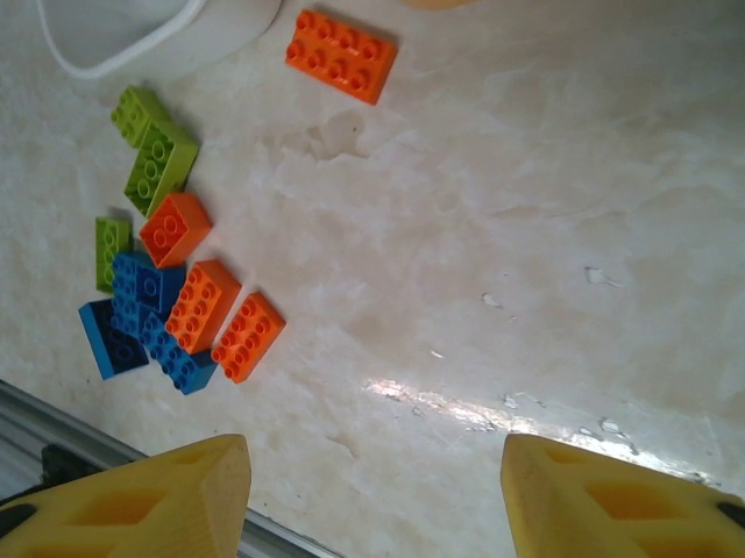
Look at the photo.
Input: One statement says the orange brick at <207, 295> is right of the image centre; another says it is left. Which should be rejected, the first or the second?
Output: the first
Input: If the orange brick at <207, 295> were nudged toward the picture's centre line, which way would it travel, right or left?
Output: right
